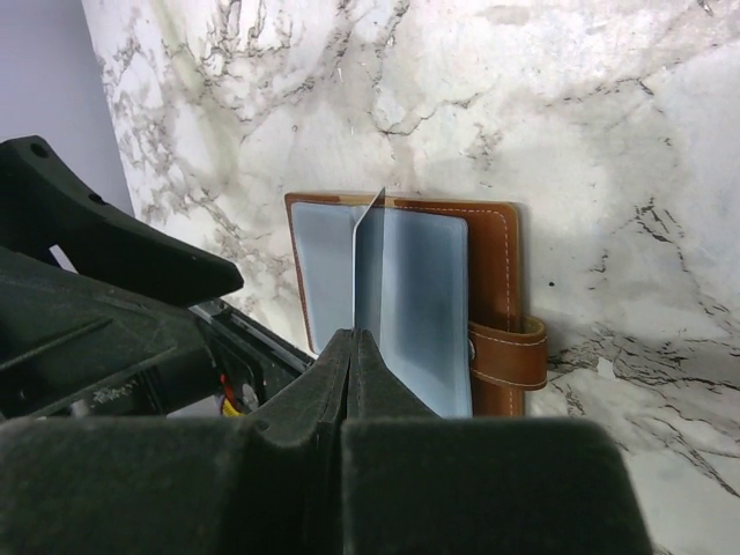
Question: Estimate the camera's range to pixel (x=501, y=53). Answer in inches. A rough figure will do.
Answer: 6

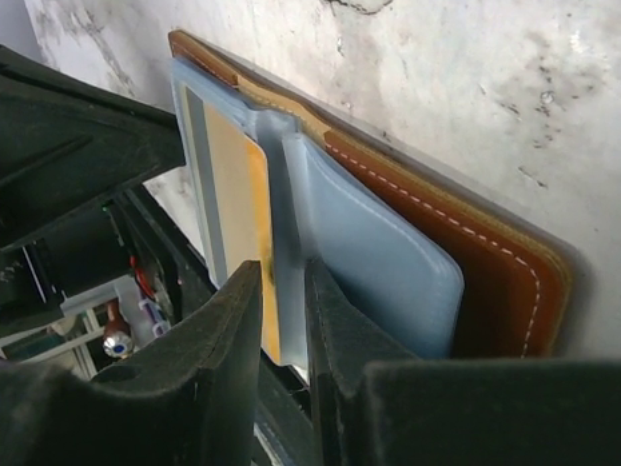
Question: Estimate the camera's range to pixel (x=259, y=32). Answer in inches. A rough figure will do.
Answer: 5

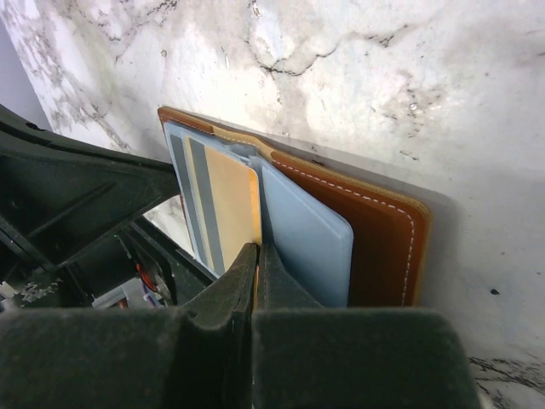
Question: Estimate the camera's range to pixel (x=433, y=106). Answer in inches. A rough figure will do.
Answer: 3

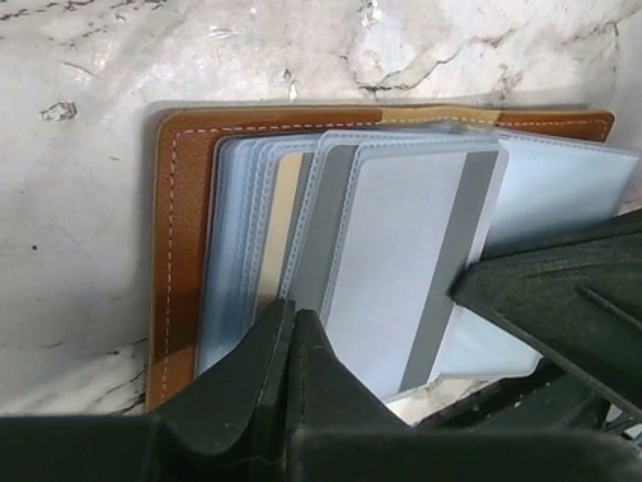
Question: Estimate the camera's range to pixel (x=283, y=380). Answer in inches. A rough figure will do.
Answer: 4

